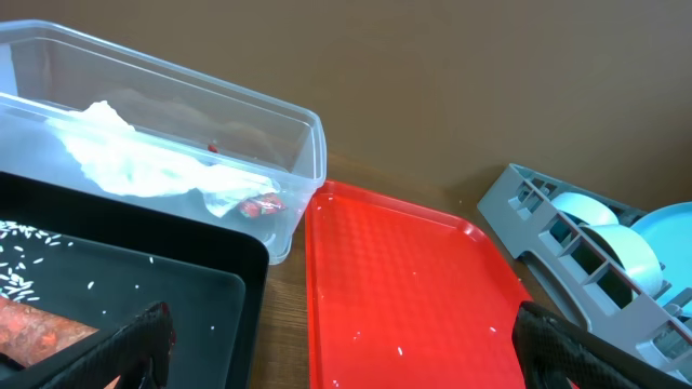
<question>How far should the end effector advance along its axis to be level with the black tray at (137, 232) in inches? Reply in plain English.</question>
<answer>Estimated 6.9 inches.</answer>
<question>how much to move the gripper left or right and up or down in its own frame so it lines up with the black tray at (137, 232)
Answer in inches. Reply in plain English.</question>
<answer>It's 6.8 inches left and 3.3 inches down.</answer>
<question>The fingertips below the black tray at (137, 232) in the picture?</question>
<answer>Yes.</answer>
